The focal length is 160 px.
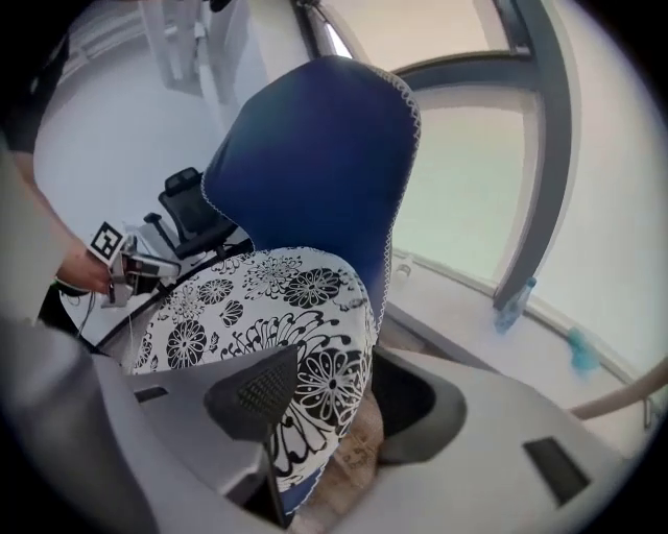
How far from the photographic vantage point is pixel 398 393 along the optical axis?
0.07 metres

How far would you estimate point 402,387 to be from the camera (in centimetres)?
7.1

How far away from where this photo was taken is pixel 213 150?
0.92 m

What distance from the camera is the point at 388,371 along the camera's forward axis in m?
0.08

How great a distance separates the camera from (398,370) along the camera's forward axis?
0.246 feet

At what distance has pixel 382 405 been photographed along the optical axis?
0.09m

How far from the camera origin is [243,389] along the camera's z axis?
52mm

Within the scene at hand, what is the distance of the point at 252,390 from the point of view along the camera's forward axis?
58mm
